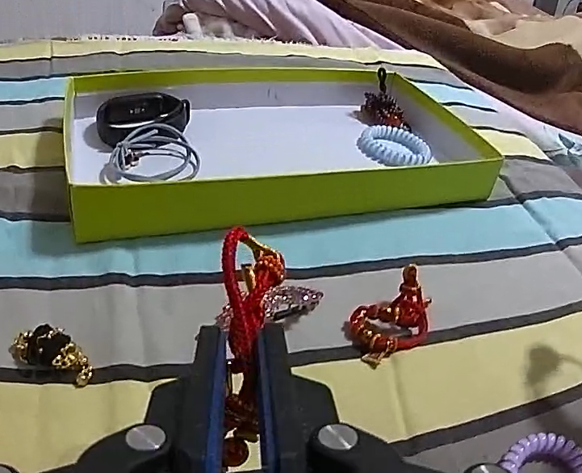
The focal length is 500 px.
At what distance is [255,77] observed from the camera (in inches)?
14.81

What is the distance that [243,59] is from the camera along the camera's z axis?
46.7cm

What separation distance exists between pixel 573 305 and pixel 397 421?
0.501 ft

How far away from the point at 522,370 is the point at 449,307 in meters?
0.052

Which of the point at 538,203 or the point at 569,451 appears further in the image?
the point at 538,203

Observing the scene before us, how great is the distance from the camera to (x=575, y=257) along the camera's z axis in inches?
11.87

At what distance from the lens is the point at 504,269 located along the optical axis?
0.281m

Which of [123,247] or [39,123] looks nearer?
[123,247]

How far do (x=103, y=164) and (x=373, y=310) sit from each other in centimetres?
18.4

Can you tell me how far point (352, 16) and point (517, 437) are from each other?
0.697 m

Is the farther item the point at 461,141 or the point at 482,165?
the point at 461,141

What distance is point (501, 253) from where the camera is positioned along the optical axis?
0.293 metres

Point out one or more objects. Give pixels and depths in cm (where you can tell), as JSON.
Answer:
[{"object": "red cord bracelet", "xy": [242, 295]}, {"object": "green tray", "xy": [286, 206], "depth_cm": 26.8}]

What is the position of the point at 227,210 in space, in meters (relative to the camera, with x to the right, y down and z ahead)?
(-0.033, -0.013, 0.254)

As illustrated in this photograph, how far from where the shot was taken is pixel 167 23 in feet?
2.611

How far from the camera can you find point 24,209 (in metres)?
0.246

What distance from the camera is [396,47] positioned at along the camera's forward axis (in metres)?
0.667

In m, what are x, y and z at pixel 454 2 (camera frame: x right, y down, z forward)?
(0.388, -0.528, 1.011)
